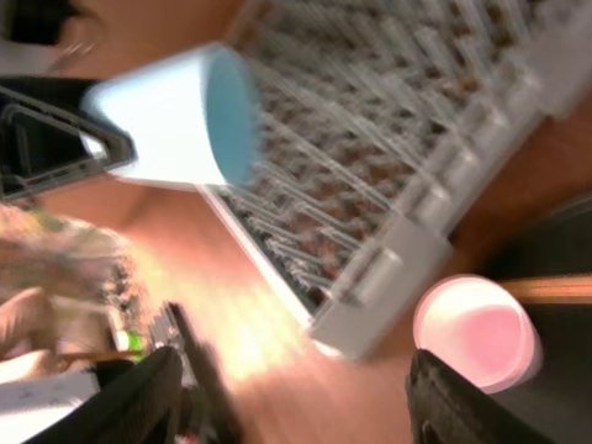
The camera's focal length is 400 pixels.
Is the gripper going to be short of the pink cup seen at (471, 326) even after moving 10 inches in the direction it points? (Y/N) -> N
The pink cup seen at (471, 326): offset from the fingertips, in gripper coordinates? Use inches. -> right 5.3 inches, down 5.0 inches and forward 6.7 inches
